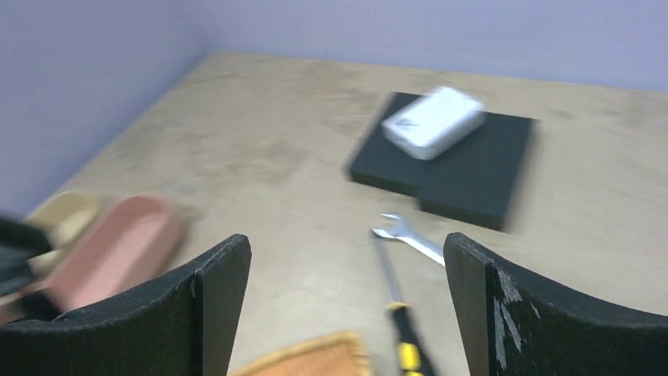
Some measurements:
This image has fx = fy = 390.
Distance from the jaw tips to the silver wrench seen at [399, 231] along the approach axis (cm)? Reply in plain English.
To be level with the silver wrench seen at [399, 231], the gripper must still advance 17.9 cm.

the screwdriver seen at [417, 371] less than 10 cm from the end effector fingertips
No.

left or right to line up w/ the silver wrench seen at [399, 231]? Reply in plain English.
To bring the tool in line with the silver wrench seen at [399, 231], nudge it right.

